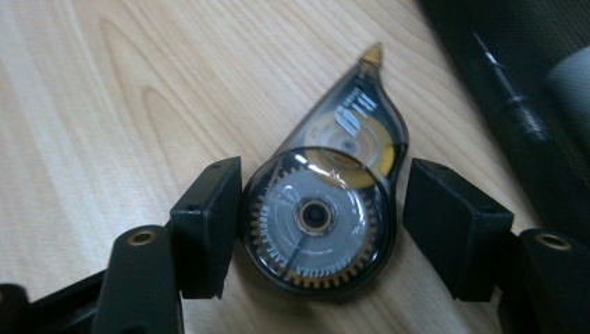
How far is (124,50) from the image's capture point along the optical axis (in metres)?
0.137

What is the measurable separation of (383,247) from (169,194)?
0.076 meters

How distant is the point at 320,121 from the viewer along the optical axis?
96mm

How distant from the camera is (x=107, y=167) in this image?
114 millimetres

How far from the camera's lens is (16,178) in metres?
0.112

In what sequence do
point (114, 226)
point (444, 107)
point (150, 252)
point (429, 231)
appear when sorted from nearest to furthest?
point (150, 252) < point (429, 231) < point (114, 226) < point (444, 107)

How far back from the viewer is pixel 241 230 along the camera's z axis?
0.280 ft

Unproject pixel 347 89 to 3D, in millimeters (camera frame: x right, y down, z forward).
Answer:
(18, -26, 100)

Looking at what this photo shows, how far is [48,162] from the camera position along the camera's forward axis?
114 millimetres

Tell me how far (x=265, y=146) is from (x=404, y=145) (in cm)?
5.1

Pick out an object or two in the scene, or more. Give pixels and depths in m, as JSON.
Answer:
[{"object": "correction tape dispenser", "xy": [327, 209], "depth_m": 0.082}]

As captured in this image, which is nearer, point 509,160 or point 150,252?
point 150,252

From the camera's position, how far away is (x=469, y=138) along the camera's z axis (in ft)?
0.400

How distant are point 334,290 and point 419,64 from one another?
10.9 centimetres

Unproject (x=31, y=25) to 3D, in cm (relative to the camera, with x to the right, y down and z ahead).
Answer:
(-12.5, -6.8, 14.3)

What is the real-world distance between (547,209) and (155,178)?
0.469ft

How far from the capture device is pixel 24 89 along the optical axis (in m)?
0.128

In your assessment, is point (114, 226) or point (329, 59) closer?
point (114, 226)
